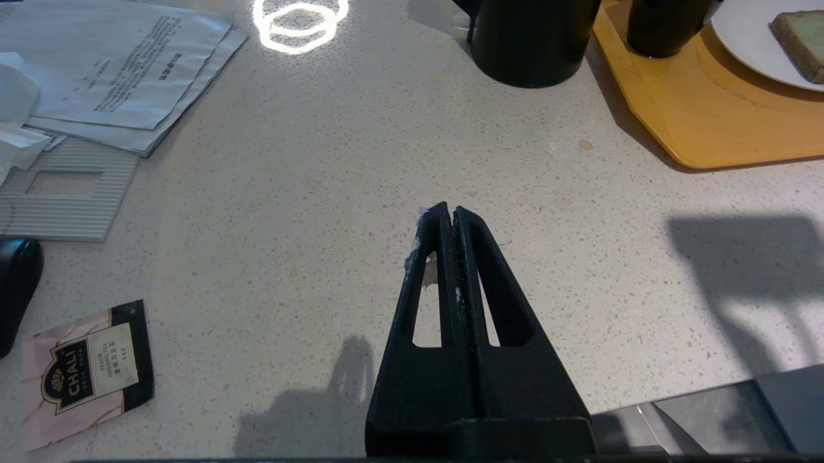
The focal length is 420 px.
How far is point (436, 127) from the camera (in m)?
0.446
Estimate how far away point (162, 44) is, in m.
0.503
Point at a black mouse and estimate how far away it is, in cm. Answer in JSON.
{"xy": [21, 249], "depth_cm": 36.2}
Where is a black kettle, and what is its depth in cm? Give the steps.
Location: (528, 37)
Edge pixels: (469, 43), (586, 43)
Span in pixels = 586 - 469 = 117 px
True span: about 12.8 cm
Distance from the camera = focal length * true span / span in pixels = 420 * 12.8 / 117 = 45.9 cm
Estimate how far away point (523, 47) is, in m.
0.433
